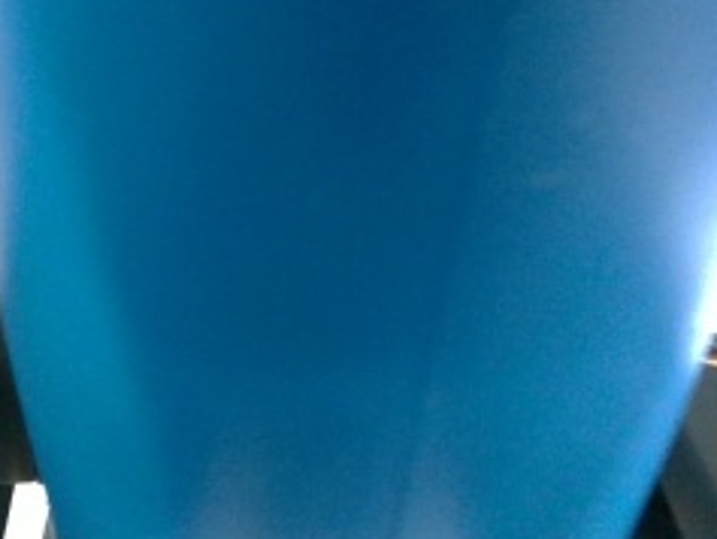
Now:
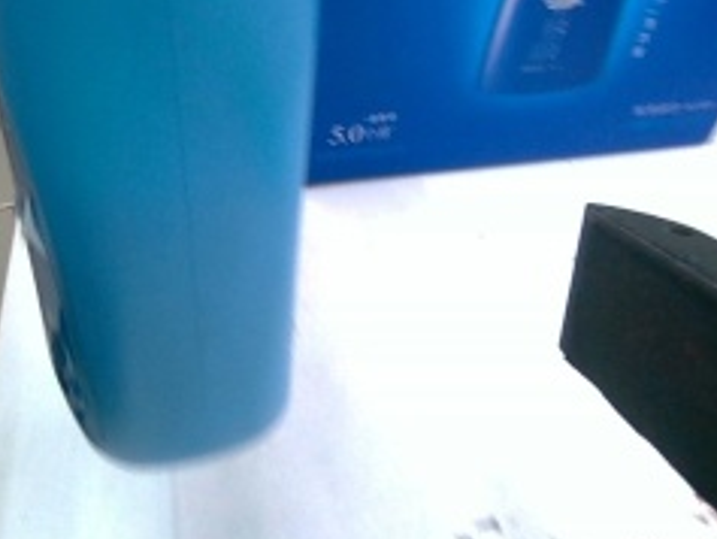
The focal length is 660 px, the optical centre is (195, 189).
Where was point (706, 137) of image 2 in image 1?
out of view
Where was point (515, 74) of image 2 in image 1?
hidden
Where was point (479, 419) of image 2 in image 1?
hidden
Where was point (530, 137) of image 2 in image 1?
hidden
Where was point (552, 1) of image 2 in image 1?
out of view
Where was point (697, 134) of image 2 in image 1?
out of view
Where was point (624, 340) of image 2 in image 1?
on the gripper
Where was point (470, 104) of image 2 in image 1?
hidden
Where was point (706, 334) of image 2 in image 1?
on the gripper
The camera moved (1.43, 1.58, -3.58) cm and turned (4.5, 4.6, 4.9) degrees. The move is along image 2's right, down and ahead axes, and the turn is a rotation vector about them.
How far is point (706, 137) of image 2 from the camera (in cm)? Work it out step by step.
In image 1: out of view, so can't triangulate
Estimated depth ≈ 36.3 cm
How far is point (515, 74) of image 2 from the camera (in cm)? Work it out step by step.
In image 1: hidden, so can't triangulate
Estimated depth ≈ 32.1 cm
